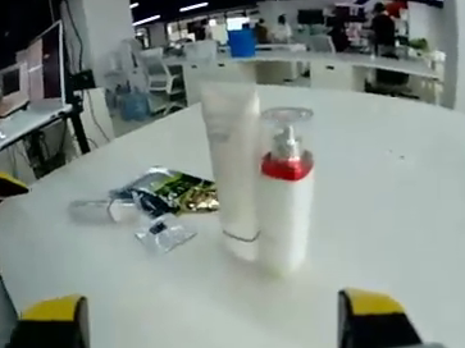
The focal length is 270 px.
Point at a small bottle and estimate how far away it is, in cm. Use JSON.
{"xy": [287, 163], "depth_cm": 20.1}
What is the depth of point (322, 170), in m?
0.43
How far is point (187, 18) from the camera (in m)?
4.99
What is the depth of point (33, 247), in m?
0.34
